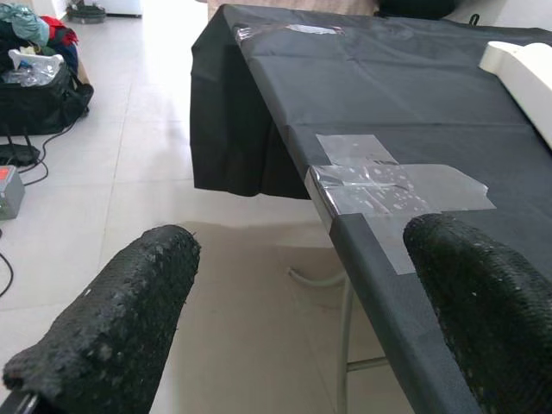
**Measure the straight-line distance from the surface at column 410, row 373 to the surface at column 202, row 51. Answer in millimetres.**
Somewhere around 765 millimetres.

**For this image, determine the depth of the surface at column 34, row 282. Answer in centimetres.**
Estimated at 93.5 centimetres.

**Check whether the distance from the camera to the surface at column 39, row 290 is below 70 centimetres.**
no

